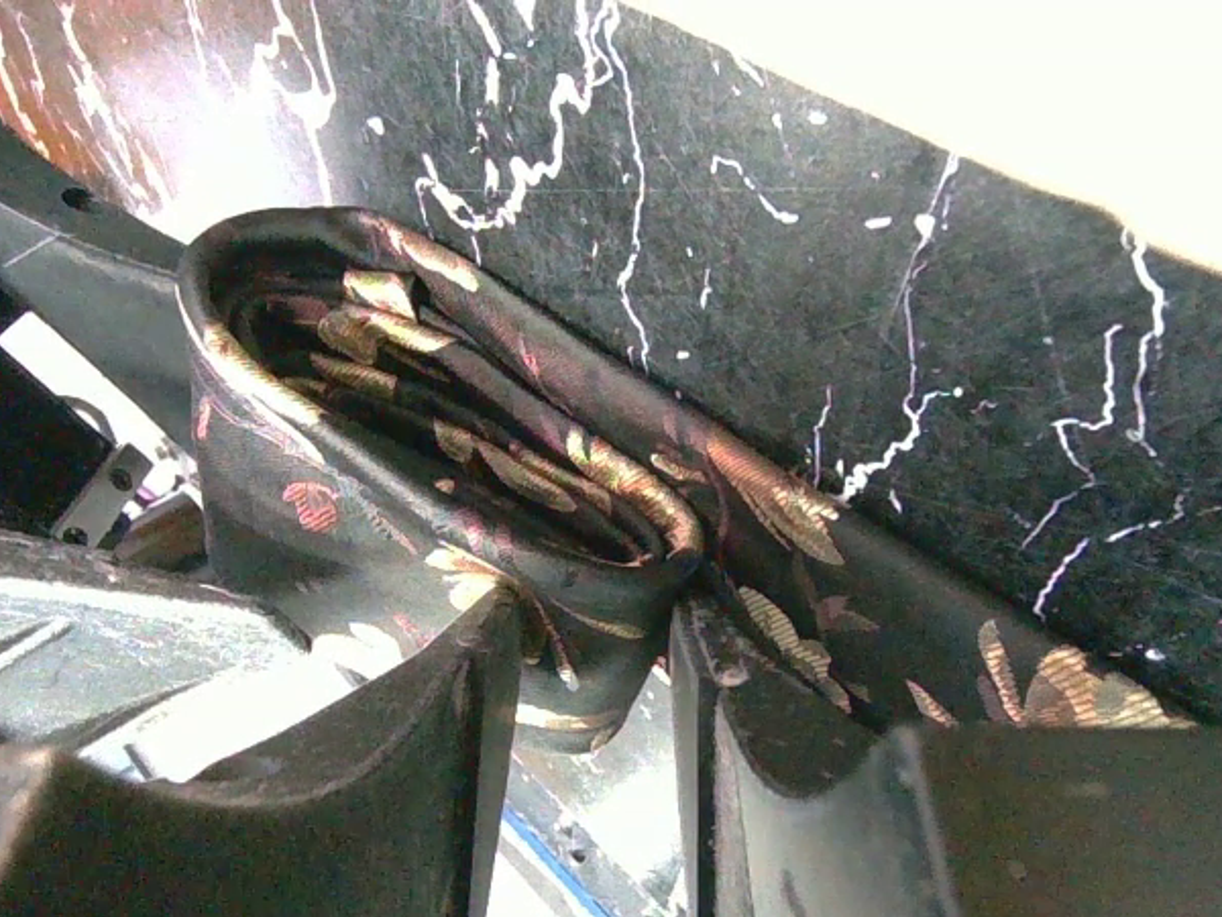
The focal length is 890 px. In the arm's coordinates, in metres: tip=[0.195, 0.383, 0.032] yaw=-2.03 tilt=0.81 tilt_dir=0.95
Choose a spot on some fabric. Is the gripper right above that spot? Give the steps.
Fabric: at (622, 490)
Where the gripper would land: (592, 602)
Error right in the picture ≈ -0.003 m
Error up in the picture ≈ 0.017 m
Picture right, in the arm's axes = (cos(yaw), sin(yaw)) = (cos(-2.03), sin(-2.03)) = (-0.443, -0.896)
Picture up, in the arm's axes = (-sin(yaw), cos(yaw)) = (0.896, -0.443)
Move = error right * picture right + error up * picture up = -0.003 * (-0.443, -0.896) + 0.017 * (0.896, -0.443) = (0.017, -0.005) m
Goal = tip + move = (0.195, 0.383) + (0.017, -0.005) = (0.212, 0.378) m
Length of the move = sqrt(0.017^2 + (-0.005)^2) = 0.018 m
Lined up (within 0.02 m)? 0.018 < 0.02, so yes
